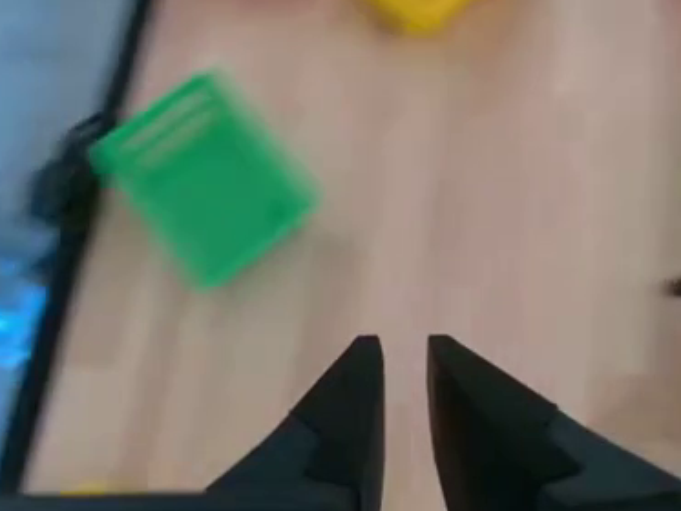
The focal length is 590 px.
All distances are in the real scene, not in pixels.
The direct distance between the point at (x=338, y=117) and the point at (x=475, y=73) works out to 132 millimetres.
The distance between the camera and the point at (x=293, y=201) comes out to 497 millimetres.
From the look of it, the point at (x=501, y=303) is 483 millimetres from the camera.
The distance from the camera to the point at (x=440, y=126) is 525 millimetres.
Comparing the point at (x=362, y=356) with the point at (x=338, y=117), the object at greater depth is the point at (x=338, y=117).
